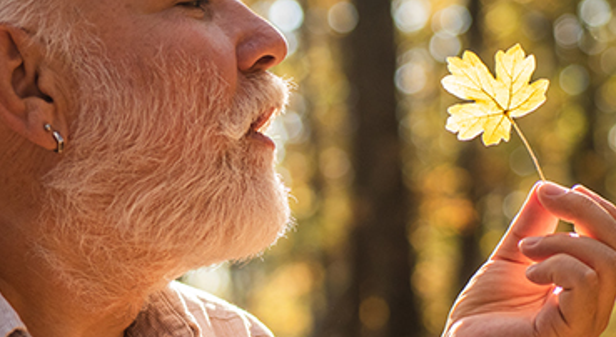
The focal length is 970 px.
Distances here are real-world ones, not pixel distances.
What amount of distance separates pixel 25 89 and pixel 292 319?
2811 centimetres

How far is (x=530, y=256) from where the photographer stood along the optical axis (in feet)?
6.65

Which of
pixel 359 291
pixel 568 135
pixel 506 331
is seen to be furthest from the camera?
pixel 568 135

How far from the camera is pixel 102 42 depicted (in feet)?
7.19

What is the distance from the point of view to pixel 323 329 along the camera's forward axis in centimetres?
1649

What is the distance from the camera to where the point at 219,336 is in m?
2.45

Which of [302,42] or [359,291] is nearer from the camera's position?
[359,291]

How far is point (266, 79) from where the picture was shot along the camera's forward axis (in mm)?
2313

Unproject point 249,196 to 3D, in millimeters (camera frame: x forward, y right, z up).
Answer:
(2298, -139, -66)

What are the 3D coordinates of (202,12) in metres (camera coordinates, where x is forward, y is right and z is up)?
(2.29, -0.25, 0.37)

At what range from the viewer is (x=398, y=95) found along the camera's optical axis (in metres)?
10.5

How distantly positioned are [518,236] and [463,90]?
1.15 ft

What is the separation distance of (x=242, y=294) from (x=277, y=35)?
29.6 meters

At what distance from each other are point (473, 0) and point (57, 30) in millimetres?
10907

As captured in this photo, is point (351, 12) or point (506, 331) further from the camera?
point (351, 12)

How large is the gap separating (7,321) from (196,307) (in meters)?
0.67

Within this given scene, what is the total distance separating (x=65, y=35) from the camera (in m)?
2.18

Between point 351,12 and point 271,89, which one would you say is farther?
point 351,12

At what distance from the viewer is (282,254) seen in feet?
73.5

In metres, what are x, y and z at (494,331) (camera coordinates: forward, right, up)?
(2.13, 0.41, -0.35)

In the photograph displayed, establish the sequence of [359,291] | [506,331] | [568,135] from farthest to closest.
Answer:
[568,135]
[359,291]
[506,331]

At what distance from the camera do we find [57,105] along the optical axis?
2.21 metres

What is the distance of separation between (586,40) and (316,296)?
25.6 ft
